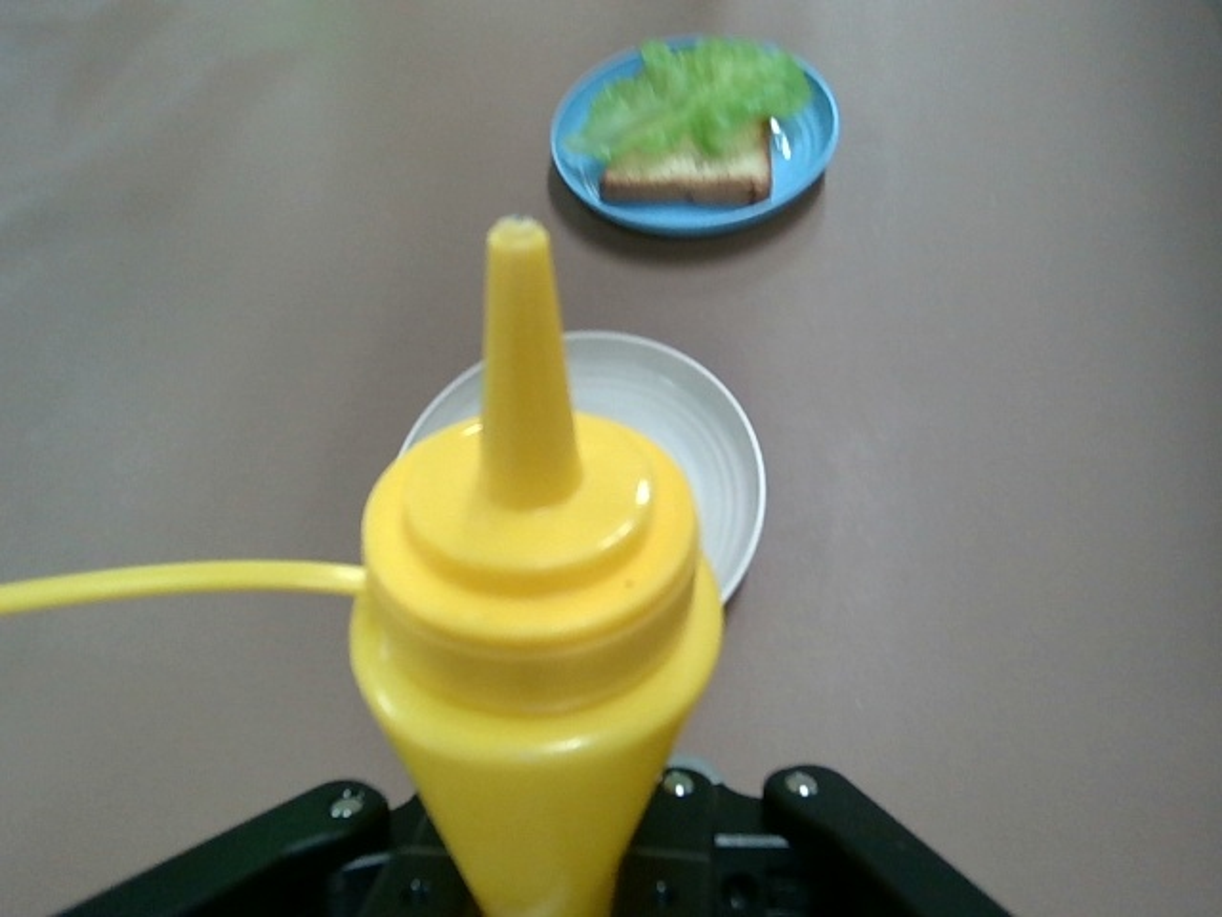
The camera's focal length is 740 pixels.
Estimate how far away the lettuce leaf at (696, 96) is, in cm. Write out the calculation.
Physical span ≈ 14.9 cm
Edge pixels: (593, 104), (809, 89)
Apparent span = sqrt((809 - 593)^2 + (104 - 89)^2) = 217 px
Depth = focal length * physical span / apparent span = 740 * 14.9 / 217 = 50.8 cm
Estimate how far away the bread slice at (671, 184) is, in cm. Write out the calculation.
Physical span ≈ 11.2 cm
Edge pixels: (608, 201), (771, 159)
Apparent span = sqrt((771 - 608)^2 + (201 - 159)^2) = 168 px
Depth = focal length * physical span / apparent span = 740 * 11.2 / 168 = 49.3 cm
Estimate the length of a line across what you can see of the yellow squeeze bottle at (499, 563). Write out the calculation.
Physical span ≈ 4.1 cm
Edge pixels: (367, 507), (715, 656)
Apparent span = sqrt((715 - 367)^2 + (656 - 507)^2) = 379 px
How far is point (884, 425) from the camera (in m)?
0.408
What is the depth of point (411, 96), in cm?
60.8
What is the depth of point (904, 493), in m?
0.387
